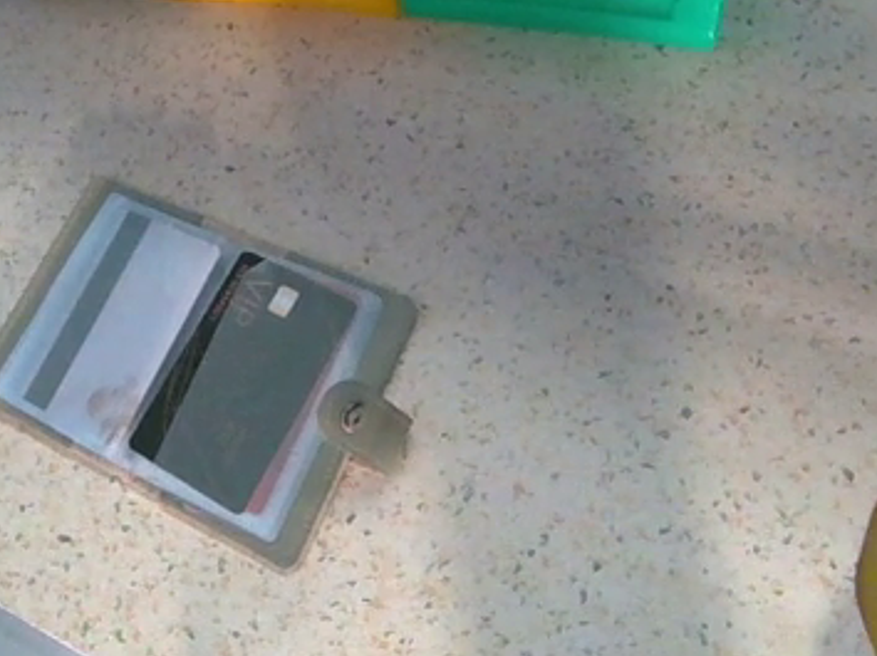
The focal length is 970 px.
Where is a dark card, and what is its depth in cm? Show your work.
Position in the image: (246, 379)
Opposite edges: (190, 484), (296, 275)
Size in the image = sqrt((296 - 190)**2 + (484 - 275)**2) = 234 px
Physical size ~ 8.4 cm
Depth = focal length * physical size / size in the image = 970 * 8.4 / 234 = 34.8 cm
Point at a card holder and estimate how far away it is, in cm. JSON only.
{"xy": [362, 427], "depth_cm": 31.2}
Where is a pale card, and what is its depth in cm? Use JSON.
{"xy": [105, 325], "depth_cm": 38.2}
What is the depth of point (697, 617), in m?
0.29
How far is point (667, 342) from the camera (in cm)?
33.1
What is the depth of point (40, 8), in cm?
48.4
